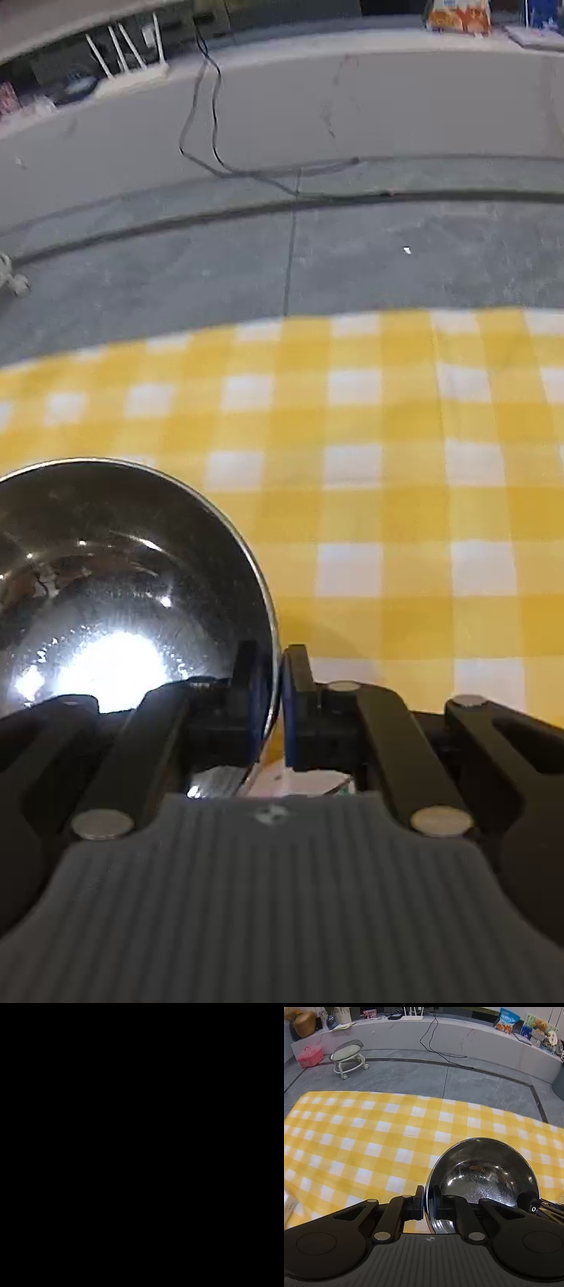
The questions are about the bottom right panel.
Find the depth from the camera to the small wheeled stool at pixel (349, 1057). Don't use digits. forty inches
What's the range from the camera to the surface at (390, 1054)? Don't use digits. fifty-one inches
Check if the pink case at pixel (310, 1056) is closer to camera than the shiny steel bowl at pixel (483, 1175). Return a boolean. false
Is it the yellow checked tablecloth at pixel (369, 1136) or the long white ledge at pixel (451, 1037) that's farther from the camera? the long white ledge
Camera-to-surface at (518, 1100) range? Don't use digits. forty inches
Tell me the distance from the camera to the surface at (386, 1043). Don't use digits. fifty inches
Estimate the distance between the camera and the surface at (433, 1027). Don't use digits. forty-three inches
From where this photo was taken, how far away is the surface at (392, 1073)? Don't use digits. forty-four inches
